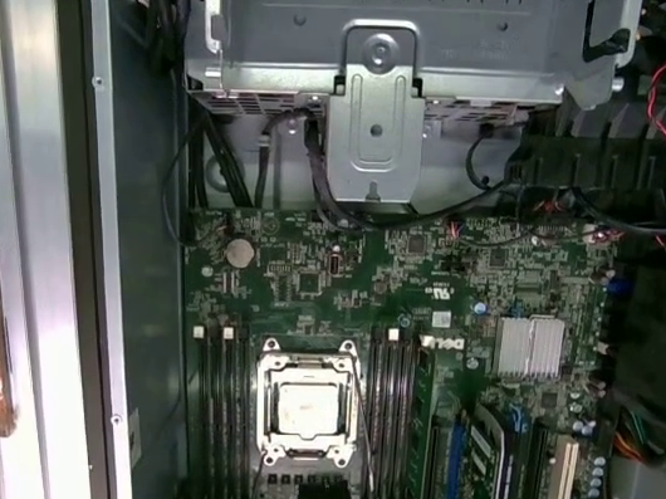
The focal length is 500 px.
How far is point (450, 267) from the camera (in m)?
0.352
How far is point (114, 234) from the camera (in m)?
0.198
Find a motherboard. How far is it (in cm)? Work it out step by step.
Position in the image: (412, 366)
Edge pixels: (187, 380), (600, 396)
Span in the image = √((600 - 187)² + (396 - 380)²) = 413 px
Real span ≈ 31.0 cm
Depth = focal length · real span / span in the image = 500 · 31.0 / 413 = 37.5 cm
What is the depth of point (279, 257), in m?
0.352
